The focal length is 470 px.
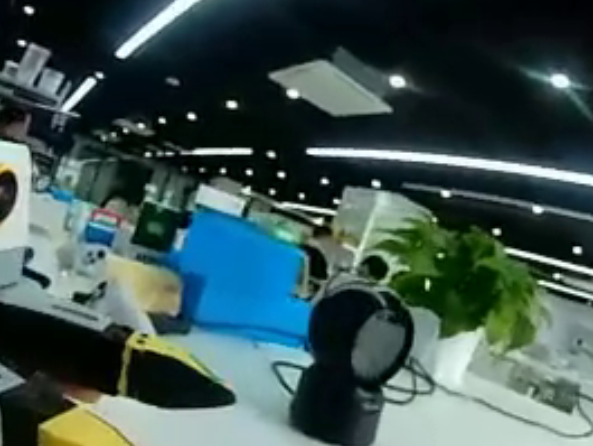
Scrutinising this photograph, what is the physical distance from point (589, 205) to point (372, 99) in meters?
2.445

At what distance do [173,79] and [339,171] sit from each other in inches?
97.56

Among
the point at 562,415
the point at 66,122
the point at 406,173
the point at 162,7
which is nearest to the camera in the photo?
the point at 562,415

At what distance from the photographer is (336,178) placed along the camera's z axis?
19.359ft

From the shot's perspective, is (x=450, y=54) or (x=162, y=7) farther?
(x=162, y=7)

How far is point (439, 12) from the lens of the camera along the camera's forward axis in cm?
301.6

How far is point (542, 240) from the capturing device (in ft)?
15.715

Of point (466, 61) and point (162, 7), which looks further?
point (162, 7)

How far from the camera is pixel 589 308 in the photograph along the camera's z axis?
14.402 feet

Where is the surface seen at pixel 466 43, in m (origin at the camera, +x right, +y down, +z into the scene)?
(1.132, -1.367, 3.177)

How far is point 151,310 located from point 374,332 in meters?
0.350

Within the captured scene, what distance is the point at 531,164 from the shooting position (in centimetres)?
399.0

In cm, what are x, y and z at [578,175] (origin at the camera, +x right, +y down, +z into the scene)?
(243.6, -52.0, 369.0)

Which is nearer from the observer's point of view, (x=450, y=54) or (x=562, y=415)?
(x=562, y=415)

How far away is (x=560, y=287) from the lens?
4681 millimetres

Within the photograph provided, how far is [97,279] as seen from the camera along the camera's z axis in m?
0.624

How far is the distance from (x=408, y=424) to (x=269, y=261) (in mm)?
291

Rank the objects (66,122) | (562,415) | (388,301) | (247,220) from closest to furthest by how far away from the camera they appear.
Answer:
(388,301), (247,220), (562,415), (66,122)

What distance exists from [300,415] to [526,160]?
442.8 centimetres

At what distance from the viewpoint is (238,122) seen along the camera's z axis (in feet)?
19.883

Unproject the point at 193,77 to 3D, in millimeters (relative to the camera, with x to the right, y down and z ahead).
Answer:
(-1327, -1786, 5551)

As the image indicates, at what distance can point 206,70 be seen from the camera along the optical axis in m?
5.289

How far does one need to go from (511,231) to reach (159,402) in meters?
5.409
